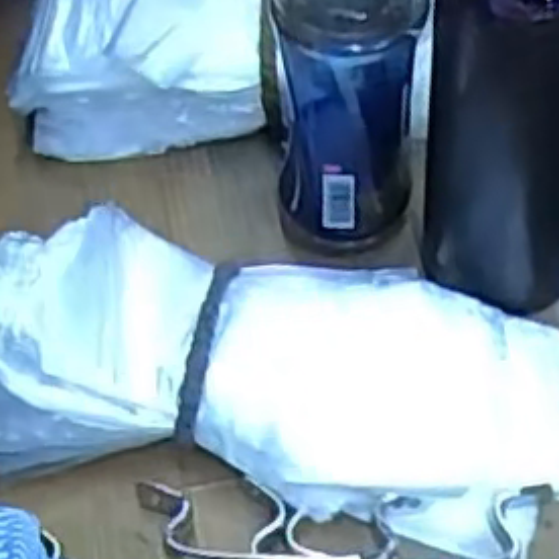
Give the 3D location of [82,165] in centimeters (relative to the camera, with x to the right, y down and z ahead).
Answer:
(-11.5, -6.7, 66.6)

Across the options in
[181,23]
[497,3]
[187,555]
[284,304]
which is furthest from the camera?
[181,23]

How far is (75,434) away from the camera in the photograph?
20.99 inches

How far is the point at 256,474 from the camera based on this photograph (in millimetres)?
517

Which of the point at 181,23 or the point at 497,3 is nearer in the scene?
the point at 497,3

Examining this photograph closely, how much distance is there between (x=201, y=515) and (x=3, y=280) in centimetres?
14.8

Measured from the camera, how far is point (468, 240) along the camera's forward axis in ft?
1.923

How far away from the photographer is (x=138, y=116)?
660mm

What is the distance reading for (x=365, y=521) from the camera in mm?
520

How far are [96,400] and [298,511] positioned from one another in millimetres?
104

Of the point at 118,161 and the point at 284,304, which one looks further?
the point at 118,161

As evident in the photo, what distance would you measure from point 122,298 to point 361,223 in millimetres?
128

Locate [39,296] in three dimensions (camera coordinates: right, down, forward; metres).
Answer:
(-0.114, 0.008, 0.544)

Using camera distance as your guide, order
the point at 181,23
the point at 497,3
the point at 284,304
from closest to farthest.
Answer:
the point at 497,3
the point at 284,304
the point at 181,23

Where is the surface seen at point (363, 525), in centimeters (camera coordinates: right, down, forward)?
(3.6, 10.7, 51.8)

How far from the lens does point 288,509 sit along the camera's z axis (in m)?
0.514

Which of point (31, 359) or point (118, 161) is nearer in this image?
point (31, 359)

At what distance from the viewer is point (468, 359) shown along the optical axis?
1.765 ft

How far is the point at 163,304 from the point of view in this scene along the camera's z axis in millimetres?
555

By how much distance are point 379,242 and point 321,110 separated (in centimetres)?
8.7

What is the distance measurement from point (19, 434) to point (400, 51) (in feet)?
0.806

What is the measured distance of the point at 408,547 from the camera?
512 millimetres

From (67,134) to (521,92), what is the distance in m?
0.260
